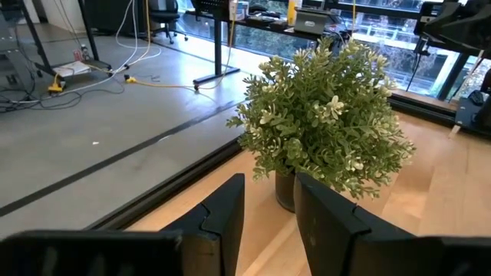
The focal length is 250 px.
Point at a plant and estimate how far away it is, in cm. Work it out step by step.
Location: (317, 119)
Edge pixels: (251, 150), (388, 104)
Size in pixels = √((388 - 251)² + (150 - 104)²) = 145 px
Real size ≈ 14.3 cm
Depth = focal length × real size / size in pixels = 250 × 14.3 / 145 = 24.7 cm
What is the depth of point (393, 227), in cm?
6.2
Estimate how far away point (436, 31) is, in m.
0.413
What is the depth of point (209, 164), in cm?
39.8
